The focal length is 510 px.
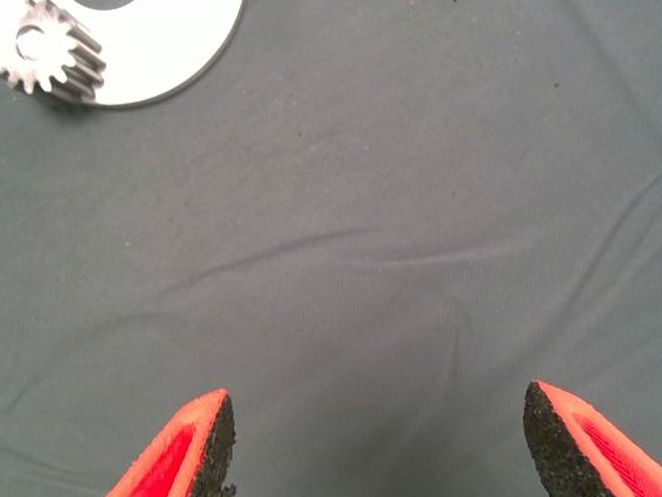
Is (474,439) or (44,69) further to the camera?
(474,439)

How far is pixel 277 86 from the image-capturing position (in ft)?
0.836

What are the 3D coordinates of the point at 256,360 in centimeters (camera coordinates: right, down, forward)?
(-3.8, 5.8, 26.0)

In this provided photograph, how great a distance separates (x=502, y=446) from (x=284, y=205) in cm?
16.9

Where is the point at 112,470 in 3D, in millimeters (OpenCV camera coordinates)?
(-117, 118, 263)

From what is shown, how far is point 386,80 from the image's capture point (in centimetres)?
25.4

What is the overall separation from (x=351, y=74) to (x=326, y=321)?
12.4 cm

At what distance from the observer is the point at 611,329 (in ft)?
0.839

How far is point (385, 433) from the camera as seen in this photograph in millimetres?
260

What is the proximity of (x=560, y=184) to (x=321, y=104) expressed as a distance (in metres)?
0.126

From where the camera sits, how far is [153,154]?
0.257m

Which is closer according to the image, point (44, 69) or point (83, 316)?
point (44, 69)

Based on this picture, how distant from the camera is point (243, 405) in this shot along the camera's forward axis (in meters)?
0.261

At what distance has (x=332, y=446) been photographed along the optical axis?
0.261 m

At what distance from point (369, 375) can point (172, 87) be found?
0.174m

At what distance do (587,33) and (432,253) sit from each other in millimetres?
131

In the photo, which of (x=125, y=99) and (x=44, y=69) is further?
(x=125, y=99)

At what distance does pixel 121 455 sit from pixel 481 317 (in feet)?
0.667

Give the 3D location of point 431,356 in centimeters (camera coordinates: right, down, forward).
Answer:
(5.2, 5.6, 25.8)

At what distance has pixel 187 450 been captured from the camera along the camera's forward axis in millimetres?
74

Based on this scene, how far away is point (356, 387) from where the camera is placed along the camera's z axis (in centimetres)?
26.0
